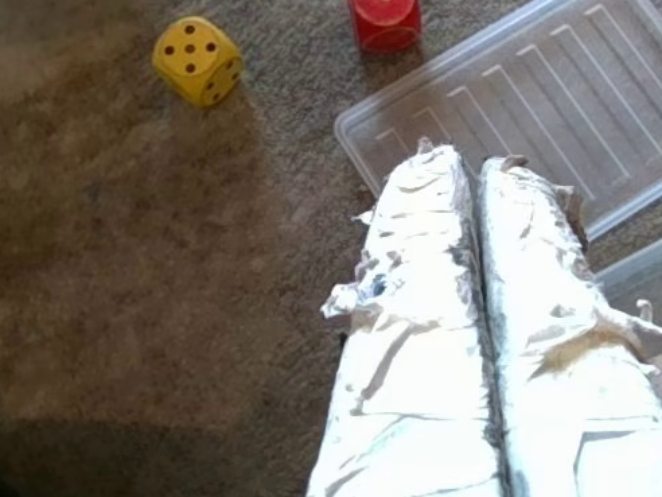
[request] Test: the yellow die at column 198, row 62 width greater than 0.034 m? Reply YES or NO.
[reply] YES.
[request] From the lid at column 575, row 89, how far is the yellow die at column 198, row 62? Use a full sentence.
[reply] The vector from the lid at column 575, row 89 to the yellow die at column 198, row 62 has a length of 0.289 m.
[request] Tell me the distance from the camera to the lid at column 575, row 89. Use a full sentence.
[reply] From where the picture was taken, the lid at column 575, row 89 is about 0.681 m away.
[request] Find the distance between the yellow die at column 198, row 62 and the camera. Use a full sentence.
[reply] The yellow die at column 198, row 62 sits 0.638 m from the camera.
